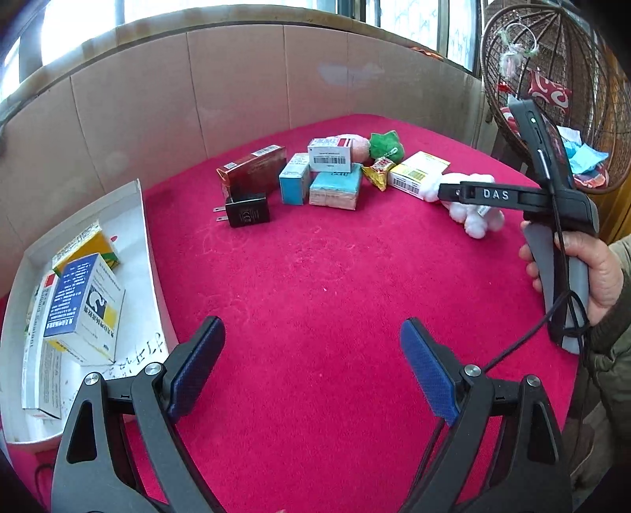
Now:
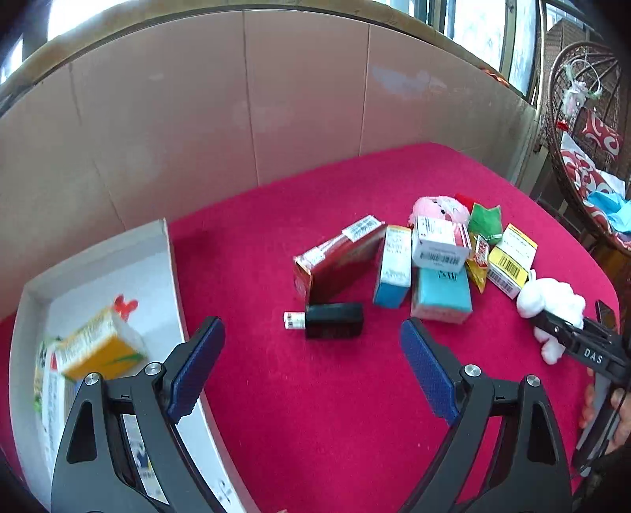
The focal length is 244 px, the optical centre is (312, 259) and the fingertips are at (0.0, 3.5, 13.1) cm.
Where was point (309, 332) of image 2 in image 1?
[231, 217]
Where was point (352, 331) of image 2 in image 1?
[261, 211]
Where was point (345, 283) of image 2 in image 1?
[261, 192]
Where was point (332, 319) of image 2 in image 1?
[243, 201]
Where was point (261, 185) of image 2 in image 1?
[210, 157]
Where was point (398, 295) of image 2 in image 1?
[299, 192]
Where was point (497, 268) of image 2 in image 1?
[400, 175]
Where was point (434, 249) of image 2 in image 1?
[323, 153]
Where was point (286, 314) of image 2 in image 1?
[215, 209]
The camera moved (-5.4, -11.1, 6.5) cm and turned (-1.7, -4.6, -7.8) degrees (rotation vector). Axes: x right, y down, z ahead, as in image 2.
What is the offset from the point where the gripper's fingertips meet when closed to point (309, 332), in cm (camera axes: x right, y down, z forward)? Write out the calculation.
In image 1: (231, 217)
Lens distortion: small
With the camera's turn undone = (231, 217) rotated by (1.7, 4.6, 7.8) degrees = (259, 201)
Parallax in y = 201 - 332 = -131 px
Pixels from centre = 201 - 259 = -58 px
Depth = (focal length × move down - pixels from centre × move ahead) / parallax = (244 × (-11.1) - (-58) × 6.5) / (-131) = (-2708.4 - (-377)) / (-131) = -2331.4 / (-131) = 17.8 cm
Right of the camera ≈ -0.2 cm
Down from the camera ≈ 5.5 cm
Offset = (right, down, depth) - fingertips = (-0.2, 5.5, 17.8) - (0.0, 3.5, 13.1) = (-0.2, 2.0, 4.7) cm
Between the fingers? no
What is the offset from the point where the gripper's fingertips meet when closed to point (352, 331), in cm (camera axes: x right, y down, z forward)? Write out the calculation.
In image 1: (261, 211)
Lens distortion: small
With the camera's turn undone = (261, 211) rotated by (1.7, 4.6, 7.8) degrees = (288, 199)
Parallax in y = 199 - 331 = -132 px
Pixels from centre = 199 - 259 = -60 px
Depth = (focal length × move down - pixels from centre × move ahead) / parallax = (244 × (-11.1) - (-60) × 6.5) / (-132) = (-2708.4 - (-390)) / (-132) = -2318.4 / (-132) = 17.6 cm
Right of the camera ≈ 3.0 cm
Down from the camera ≈ 5.4 cm
Offset = (right, down, depth) - fingertips = (3.0, 5.4, 17.6) - (0.0, 3.5, 13.1) = (3.0, 1.9, 4.5) cm
Between the fingers? no
